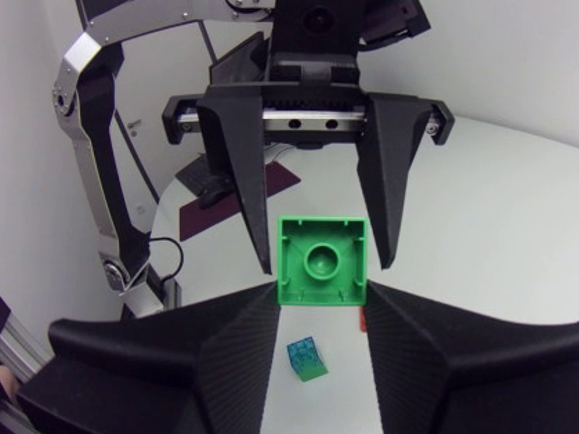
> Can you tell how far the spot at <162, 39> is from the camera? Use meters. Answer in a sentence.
From the lens, the spot at <162, 39> is about 2.293 m away.
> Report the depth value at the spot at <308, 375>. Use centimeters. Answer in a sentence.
From the viewpoint of this photo, the spot at <308, 375> is 32.1 cm away.
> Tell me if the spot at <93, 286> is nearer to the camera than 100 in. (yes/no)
Yes
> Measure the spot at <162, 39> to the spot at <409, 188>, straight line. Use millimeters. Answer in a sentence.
The actual distance between the spot at <162, 39> and the spot at <409, 188> is close to 2655 mm.
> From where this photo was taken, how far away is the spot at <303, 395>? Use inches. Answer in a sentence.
The estimated depth of the spot at <303, 395> from the camera is 12.2 in.
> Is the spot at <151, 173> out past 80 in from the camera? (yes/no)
Yes
